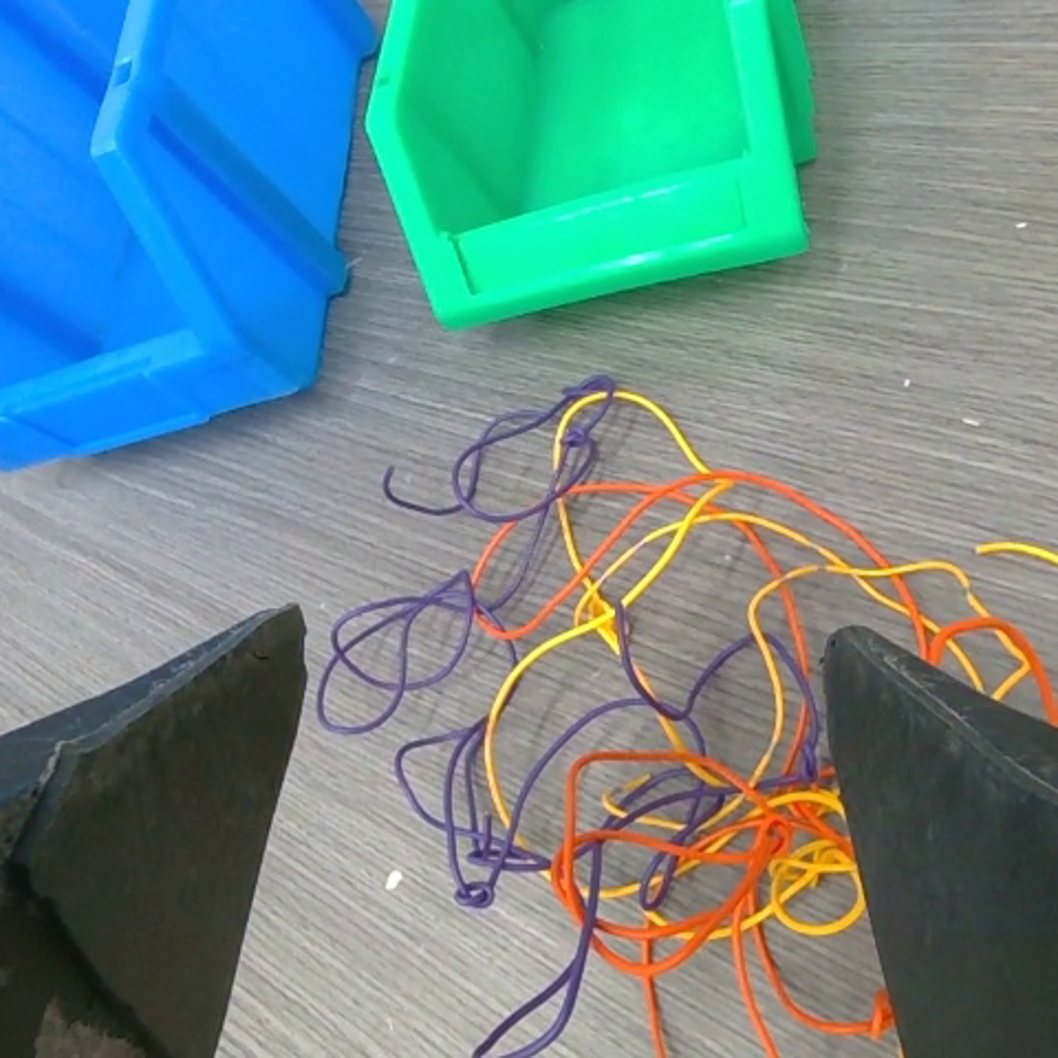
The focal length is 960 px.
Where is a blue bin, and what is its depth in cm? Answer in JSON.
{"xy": [82, 225], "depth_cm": 43.2}
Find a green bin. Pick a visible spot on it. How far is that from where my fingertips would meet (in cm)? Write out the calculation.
Where the fingertips would meet: pixel (558, 640), depth ~ 14.9 cm
Green bin: pixel (589, 126), depth ~ 35.6 cm
Forward = object depth - fingertip depth = 35.6 - 14.9 = 20.7 cm
Right of the fingertips ~ 0.7 cm
Down from the fingertips ~ -16.9 cm
Straight-line distance = sqrt(forward**2 + right**2 + down**2) = sqrt(20.7**2 + 0.7**2 + (-16.9)**2) = 26.7 cm
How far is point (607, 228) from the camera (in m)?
0.281
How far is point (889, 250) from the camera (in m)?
0.287
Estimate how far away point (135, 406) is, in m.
0.344
